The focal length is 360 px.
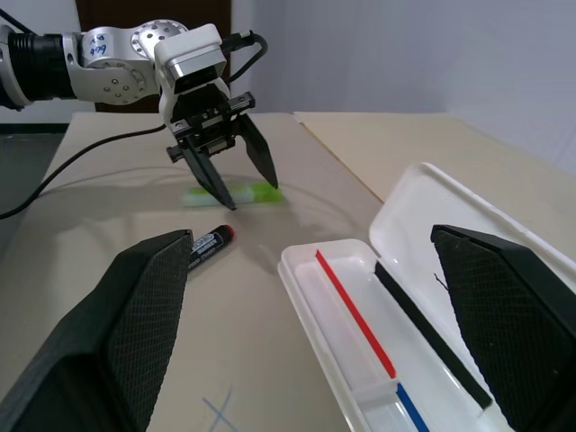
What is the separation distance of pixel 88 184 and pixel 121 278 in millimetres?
408

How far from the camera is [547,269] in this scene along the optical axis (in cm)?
7.0

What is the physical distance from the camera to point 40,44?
1.005 feet

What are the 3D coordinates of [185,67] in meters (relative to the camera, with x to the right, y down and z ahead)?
(-0.069, -0.105, 0.248)

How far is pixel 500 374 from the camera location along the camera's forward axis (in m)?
0.072

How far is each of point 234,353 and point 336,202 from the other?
0.244 metres

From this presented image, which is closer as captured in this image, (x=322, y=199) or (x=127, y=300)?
(x=127, y=300)

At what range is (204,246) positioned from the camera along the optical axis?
0.332m

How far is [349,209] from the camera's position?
0.434m

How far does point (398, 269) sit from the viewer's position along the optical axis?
0.298 metres

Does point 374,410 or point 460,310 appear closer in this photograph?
point 460,310

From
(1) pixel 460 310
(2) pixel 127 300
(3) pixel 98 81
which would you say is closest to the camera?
(2) pixel 127 300

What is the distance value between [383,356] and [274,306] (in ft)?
0.301

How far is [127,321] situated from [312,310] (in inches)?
9.61

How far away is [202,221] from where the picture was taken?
380 millimetres

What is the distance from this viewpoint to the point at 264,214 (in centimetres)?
40.6

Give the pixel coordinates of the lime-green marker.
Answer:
(236, 193)

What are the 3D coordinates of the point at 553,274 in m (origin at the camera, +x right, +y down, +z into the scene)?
(0.053, 0.011, 0.069)
